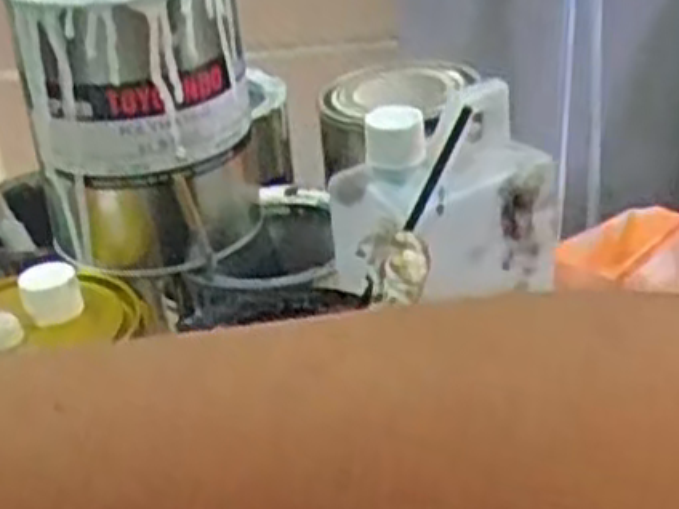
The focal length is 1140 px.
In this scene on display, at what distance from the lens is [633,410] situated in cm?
22.2

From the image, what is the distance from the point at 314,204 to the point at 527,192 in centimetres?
14.8

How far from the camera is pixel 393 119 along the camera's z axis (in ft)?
1.596

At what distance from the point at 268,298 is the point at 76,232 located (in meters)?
0.105

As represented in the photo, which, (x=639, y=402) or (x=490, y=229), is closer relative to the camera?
(x=639, y=402)

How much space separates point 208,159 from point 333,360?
35.8 cm

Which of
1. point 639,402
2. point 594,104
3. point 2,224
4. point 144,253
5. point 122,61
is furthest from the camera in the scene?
point 594,104

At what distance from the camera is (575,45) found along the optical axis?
2147 mm

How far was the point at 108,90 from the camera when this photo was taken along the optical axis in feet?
1.685

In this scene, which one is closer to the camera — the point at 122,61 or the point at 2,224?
the point at 122,61

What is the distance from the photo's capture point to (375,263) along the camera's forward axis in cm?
46.7

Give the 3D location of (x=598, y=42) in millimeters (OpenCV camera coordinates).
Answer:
(479, -393, 2113)

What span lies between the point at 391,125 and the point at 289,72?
1720 millimetres

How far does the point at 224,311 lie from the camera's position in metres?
0.527

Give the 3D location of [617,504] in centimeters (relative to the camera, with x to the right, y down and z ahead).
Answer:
(5.0, 4.5, 20.4)

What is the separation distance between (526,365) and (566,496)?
2.9 cm

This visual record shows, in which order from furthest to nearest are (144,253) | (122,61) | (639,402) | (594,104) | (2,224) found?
1. (594,104)
2. (2,224)
3. (144,253)
4. (122,61)
5. (639,402)

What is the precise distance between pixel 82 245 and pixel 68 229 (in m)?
0.011

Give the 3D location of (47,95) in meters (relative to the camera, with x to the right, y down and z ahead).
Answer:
(-0.133, -0.073, 0.522)

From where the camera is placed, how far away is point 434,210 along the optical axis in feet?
1.616

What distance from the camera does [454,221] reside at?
500 millimetres

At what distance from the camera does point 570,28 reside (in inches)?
80.92

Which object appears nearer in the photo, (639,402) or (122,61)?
(639,402)
